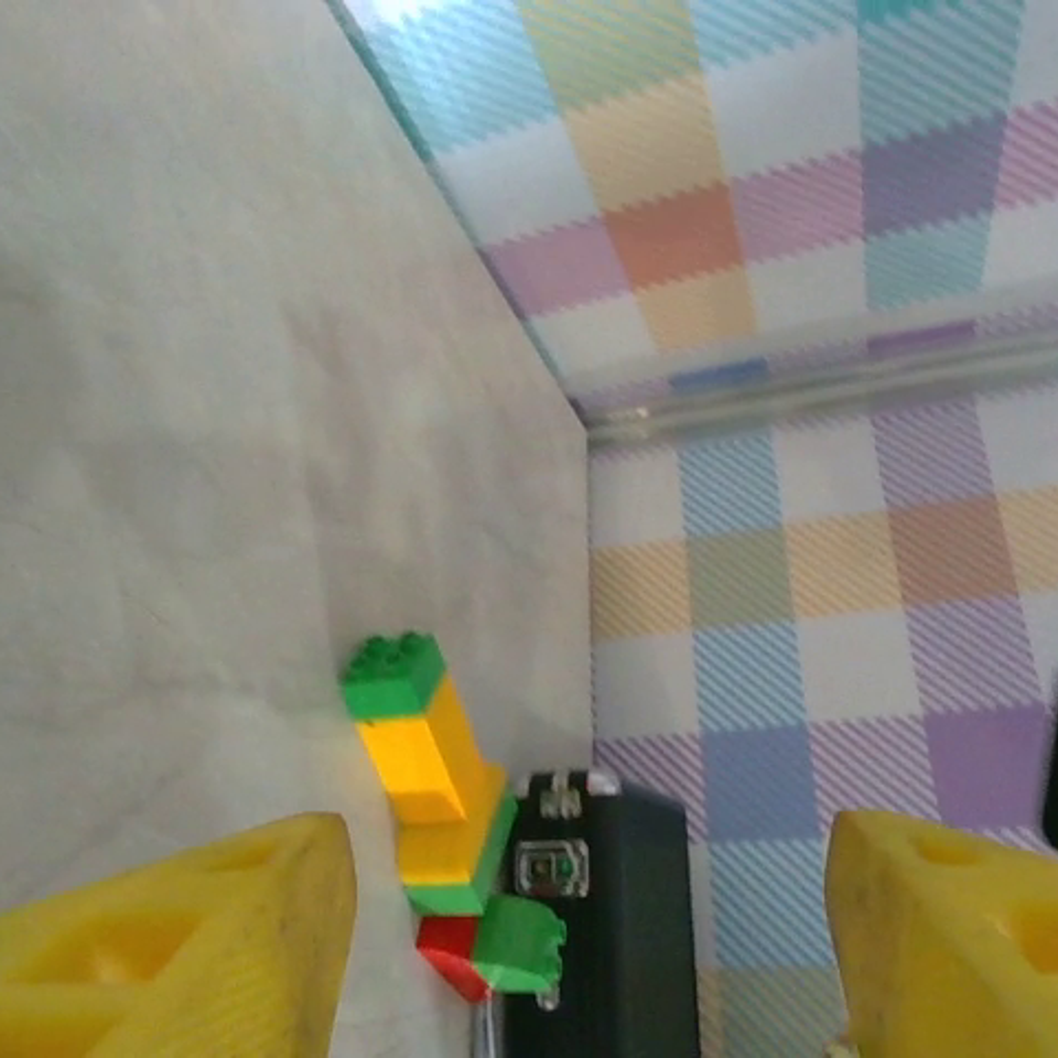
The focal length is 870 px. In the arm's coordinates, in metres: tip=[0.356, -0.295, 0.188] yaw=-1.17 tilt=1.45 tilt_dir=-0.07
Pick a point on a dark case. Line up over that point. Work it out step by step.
Dark case: at (627, 926)
Where the gripper would land: left of the picture
Error right in the picture ≈ 0.385 m
Error up in the picture ≈ 0.073 m
Picture right, in the arm's axes = (cos(yaw), sin(yaw)) = (cos(-1.17), sin(-1.17)) = (0.390, -0.921)
Picture up, in the arm's axes = (-sin(yaw), cos(yaw)) = (0.921, 0.390)
Move = error right * picture right + error up * picture up = 0.385 * (0.390, -0.921) + 0.073 * (0.921, 0.390) = (0.217, -0.326) m
New position = tip + move = (0.356, -0.295) + (0.217, -0.326) = (0.573, -0.621) m
Length of the move = sqrt(0.217^2 + (-0.326)^2) = 0.392 m
Lined up already (within 0.02 m)? 0.392 >= 0.02, so no
